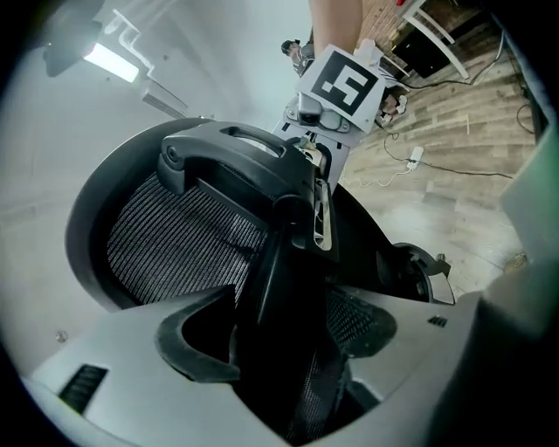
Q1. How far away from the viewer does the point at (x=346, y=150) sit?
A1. 16.5 centimetres

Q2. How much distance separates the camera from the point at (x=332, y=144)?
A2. 16.4 centimetres

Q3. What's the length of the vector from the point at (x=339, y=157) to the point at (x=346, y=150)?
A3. 1.5 centimetres

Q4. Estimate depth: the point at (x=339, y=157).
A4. 17.1 centimetres

